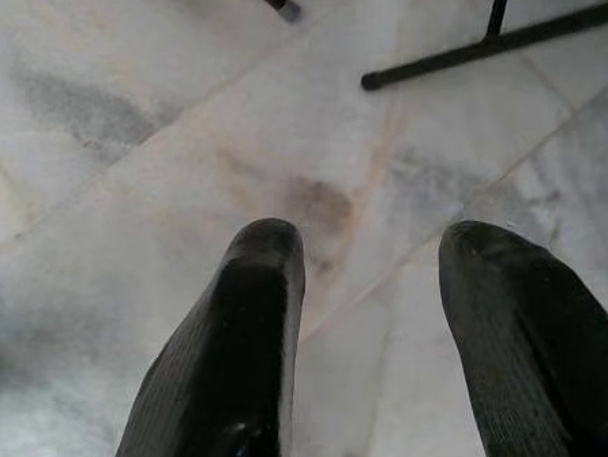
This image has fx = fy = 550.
Input: Tell me how far into the scene the pale marble floor seen at (59, 81) sits, measured from the camera.
Output: ~673 millimeters
Input: Find the depth of pixel (379, 442).
Output: ~659 millimeters
Input: 400 millimeters — is pixel (22, 303) closer than that to the camera?
Output: No
Input: Estimate how far from the lens pixel (119, 255) is.
Output: ~652 millimeters
Input: Tell me how far into the scene pixel (322, 308) sits, measured from the camera.
Output: ~673 millimeters
Input: What's the distance from my viewpoint to pixel (168, 107)?
Output: ~681 millimeters
